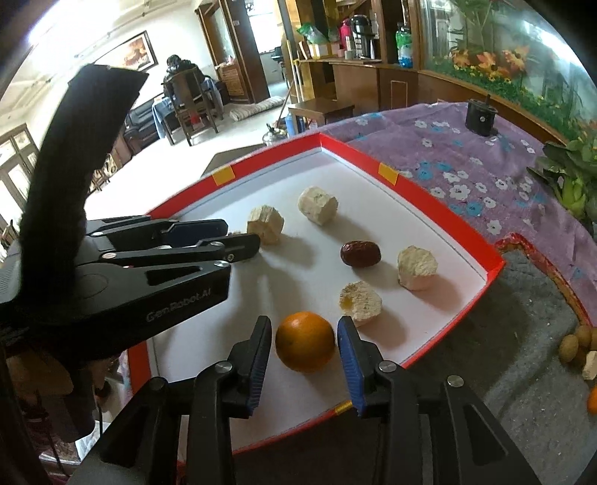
When you look at this photo, can you tell me which of the two, point (136, 121) or point (354, 143), is positioned farther away from the camera that took it?
A: point (136, 121)
B: point (354, 143)
A: point (136, 121)
When you look at this photo, can you tell me which of the two, point (346, 187) or point (304, 231), is positioned farther away from the camera that took it?
A: point (346, 187)
B: point (304, 231)
A: point (346, 187)
When you look at this photo, can you tell me which of the two, point (299, 374) or point (444, 219), is positioned farther away from the camera that took it?
A: point (444, 219)
B: point (299, 374)
A: point (444, 219)
How far does point (390, 113) lie from the point of view of this shot?
A: 320 mm
B: 712 mm
C: 478 mm
A: 320 mm
Not the pixel distance, the real one: how far is point (346, 187) from point (136, 121)?
A: 4695 mm
B: 7238 mm
A: 4695 mm
What's the as-the-crow-flies distance from point (304, 231) to point (444, 219)?
A: 119 mm
B: 204 mm
C: 351 mm
A: 119 mm
